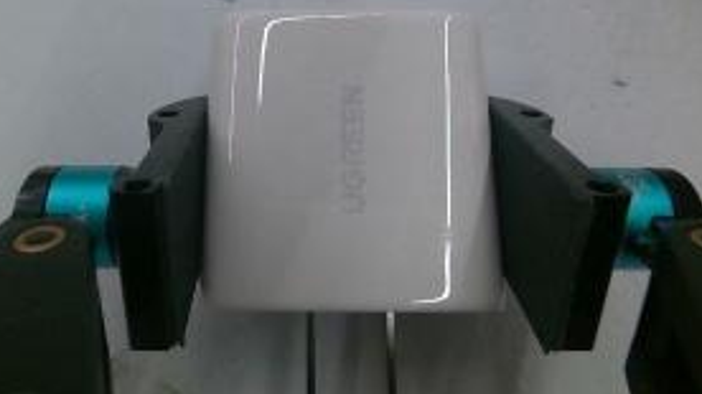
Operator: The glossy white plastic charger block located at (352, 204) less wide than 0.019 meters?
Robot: Nope.
